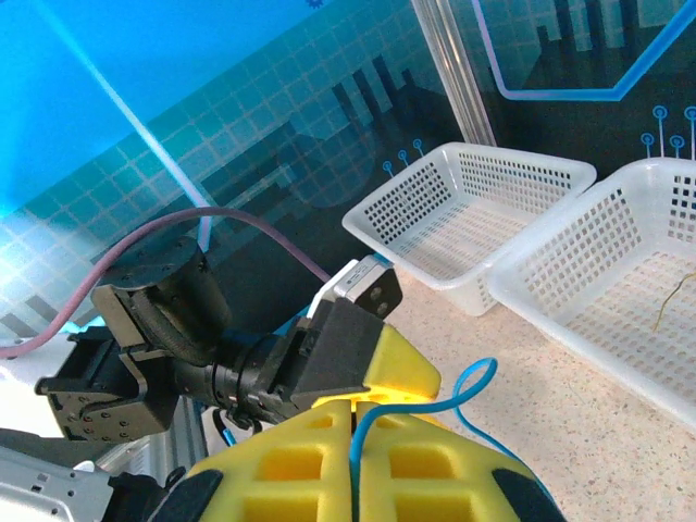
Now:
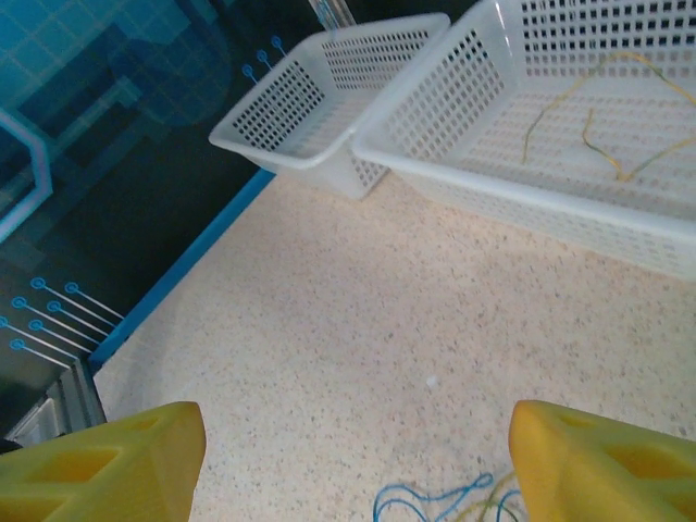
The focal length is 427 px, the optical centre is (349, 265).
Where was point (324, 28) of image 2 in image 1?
[463, 138]
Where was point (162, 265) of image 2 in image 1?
[276, 323]
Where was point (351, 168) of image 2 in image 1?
[477, 291]
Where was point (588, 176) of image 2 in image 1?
out of view
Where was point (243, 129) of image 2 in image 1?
[372, 217]
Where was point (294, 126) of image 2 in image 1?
[417, 219]
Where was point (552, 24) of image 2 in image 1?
out of view
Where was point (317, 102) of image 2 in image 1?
[442, 201]
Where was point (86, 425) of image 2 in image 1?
[191, 460]
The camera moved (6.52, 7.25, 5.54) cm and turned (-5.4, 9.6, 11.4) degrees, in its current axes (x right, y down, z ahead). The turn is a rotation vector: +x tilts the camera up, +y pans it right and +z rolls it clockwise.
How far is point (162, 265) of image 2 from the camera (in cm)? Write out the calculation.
Same point in image 1: (276, 323)
Lens distortion: small
Without the rotation = (276, 323) rotated by (5.4, -9.6, -11.4) degrees = (211, 305)
Disparity in x = 211 - 162 = 49 px
Pixels from centre = 211 - 349 = -138 px
Depth = (focal length × move right - pixels from centre × move ahead) / disparity = (427 × 6.52 - (-138) × 5.54) / 49 = (2784.04 - (-764.52)) / 49 = 3548.56 / 49 = 72.4 cm
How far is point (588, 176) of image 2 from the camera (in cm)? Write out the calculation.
Same point in image 1: out of view, so can't triangulate
Estimated depth ≈ 38.6 cm
